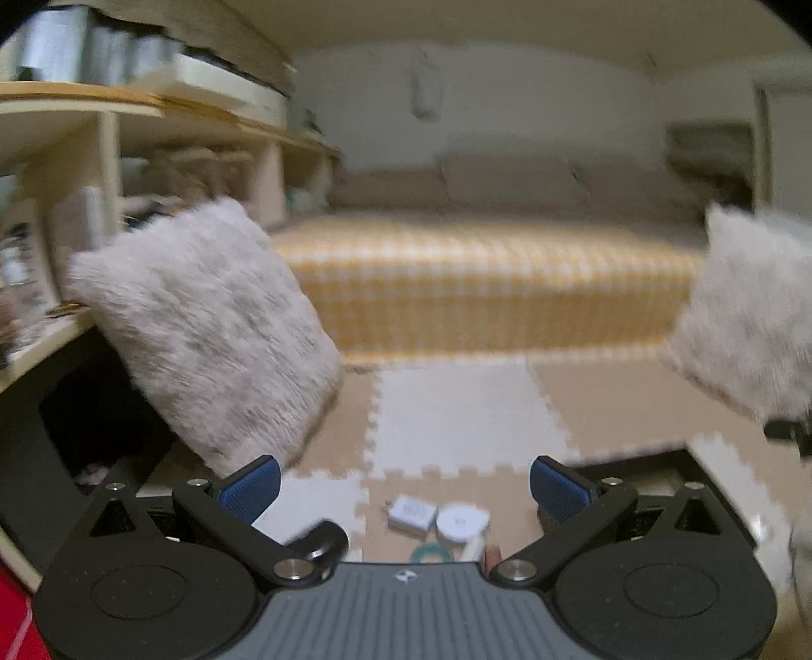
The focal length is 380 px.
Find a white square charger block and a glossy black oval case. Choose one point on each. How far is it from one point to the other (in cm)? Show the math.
White square charger block: at (412, 513), depth ≈ 38.6 cm
Glossy black oval case: at (319, 546), depth ≈ 34.2 cm
Gap in the image plane ≈ 9.6 cm
Depth gap = 38.6 - 34.2 = 4.4 cm
Distance = sqrt(gap in the image plane^2 + depth gap^2) = sqrt(9.6^2 + 4.4^2) = 10.6 cm
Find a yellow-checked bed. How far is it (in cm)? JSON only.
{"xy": [482, 284], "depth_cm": 62.6}
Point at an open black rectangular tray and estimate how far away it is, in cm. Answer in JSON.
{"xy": [654, 465], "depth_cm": 37.1}
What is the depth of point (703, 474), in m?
0.320
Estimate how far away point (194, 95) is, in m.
0.428
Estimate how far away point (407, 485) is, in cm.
45.5
